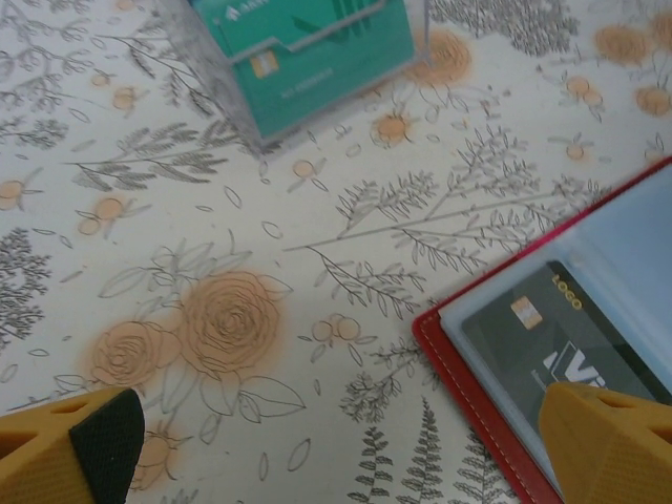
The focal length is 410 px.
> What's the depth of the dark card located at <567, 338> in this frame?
About 15.9 centimetres.
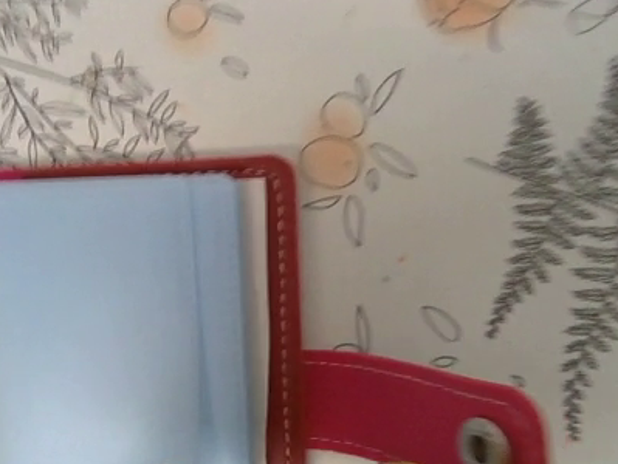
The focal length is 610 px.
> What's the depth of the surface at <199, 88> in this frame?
About 13.1 centimetres.
